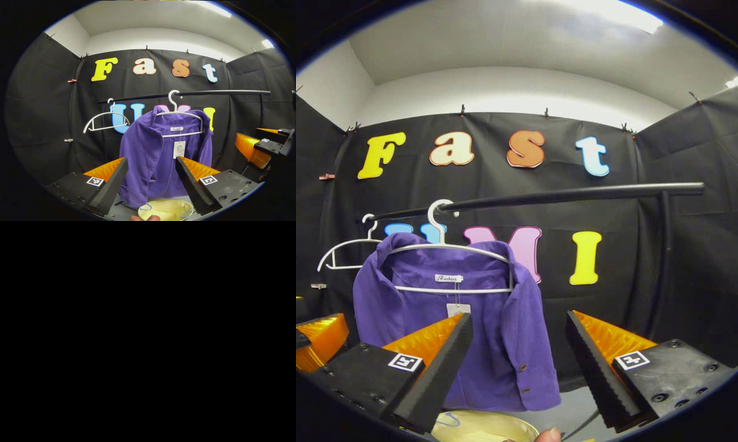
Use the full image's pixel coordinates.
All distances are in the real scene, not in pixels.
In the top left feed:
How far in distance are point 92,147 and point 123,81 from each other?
0.86 metres

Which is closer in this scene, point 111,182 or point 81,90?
point 111,182

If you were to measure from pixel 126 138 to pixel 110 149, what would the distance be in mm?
703

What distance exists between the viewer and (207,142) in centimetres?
35.6

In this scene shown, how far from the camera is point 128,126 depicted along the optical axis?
0.89 m

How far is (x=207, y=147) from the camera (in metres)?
0.36

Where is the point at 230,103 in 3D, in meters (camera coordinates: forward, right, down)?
(0.871, 0.973, -0.099)

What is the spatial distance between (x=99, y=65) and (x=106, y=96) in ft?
1.51

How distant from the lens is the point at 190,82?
2.998ft

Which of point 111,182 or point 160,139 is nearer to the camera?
point 111,182

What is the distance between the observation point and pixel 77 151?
0.84 meters

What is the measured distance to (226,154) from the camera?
2.693ft

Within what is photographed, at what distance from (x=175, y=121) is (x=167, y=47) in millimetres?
1127

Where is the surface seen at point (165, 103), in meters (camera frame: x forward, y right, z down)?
(0.897, 0.161, -0.073)

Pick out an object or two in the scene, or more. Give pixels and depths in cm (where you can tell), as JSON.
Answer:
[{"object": "purple shirt", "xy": [157, 153], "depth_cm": 31.2}, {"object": "white hanger", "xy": [183, 118]}, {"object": "yellow hamper", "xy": [166, 210]}]

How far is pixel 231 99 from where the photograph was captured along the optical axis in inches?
33.14

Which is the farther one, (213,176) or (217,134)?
(217,134)

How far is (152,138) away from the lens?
311 millimetres
